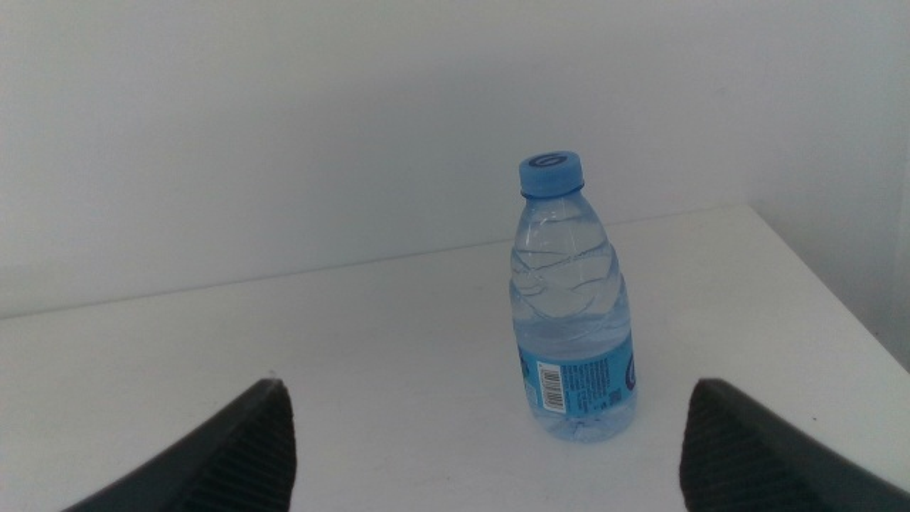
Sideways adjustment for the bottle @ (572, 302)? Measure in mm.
right by 53 millimeters

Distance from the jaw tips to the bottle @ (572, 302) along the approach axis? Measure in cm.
roughly 20.4 centimeters

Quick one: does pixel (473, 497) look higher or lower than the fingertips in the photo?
lower

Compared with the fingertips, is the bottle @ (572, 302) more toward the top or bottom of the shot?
top

